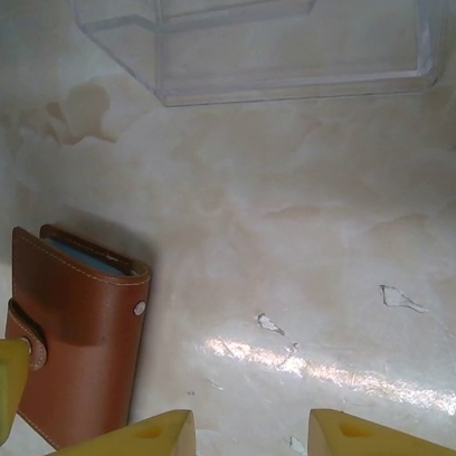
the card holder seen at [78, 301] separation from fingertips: 12.2 cm
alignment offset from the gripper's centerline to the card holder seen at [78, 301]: left 7.3 cm, then down 2.4 cm
